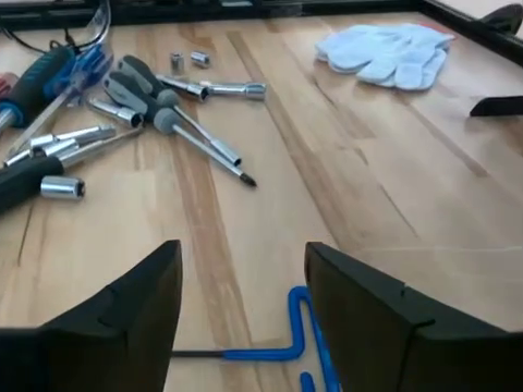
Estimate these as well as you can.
The straight-line distance between the gripper tips and the black-handled screwdriver at 124,90 is 26.8 cm.
